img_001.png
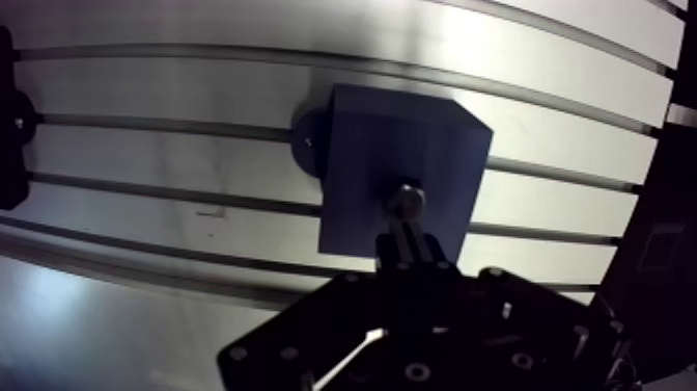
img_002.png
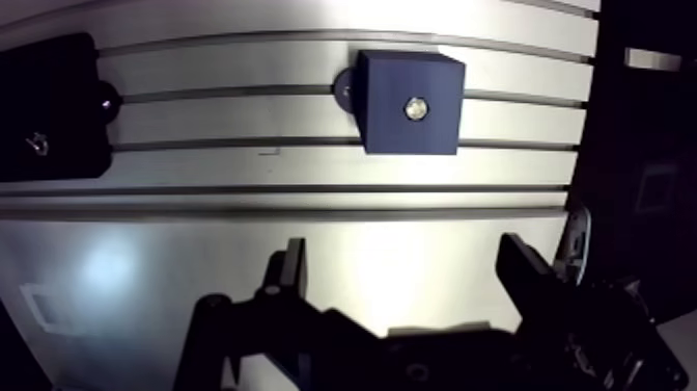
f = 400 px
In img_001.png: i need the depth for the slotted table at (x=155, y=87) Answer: About 232mm.
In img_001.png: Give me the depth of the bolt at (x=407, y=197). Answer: About 177mm.
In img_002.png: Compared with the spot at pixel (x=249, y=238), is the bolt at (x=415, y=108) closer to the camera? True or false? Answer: True.
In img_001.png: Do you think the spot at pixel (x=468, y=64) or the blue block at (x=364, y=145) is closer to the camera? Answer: The blue block at (x=364, y=145).
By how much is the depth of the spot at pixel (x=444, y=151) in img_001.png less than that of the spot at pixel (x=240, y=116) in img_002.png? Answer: 182mm.
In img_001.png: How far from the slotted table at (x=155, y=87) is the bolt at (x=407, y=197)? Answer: About 174mm.
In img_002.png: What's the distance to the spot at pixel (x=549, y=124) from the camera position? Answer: About 370mm.
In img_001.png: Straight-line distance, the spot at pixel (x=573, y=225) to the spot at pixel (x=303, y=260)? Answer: About 212mm.
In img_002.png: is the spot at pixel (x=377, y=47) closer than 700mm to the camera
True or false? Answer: True.
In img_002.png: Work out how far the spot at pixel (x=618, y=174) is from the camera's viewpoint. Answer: About 1477mm.
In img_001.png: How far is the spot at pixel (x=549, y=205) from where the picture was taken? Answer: About 265mm.
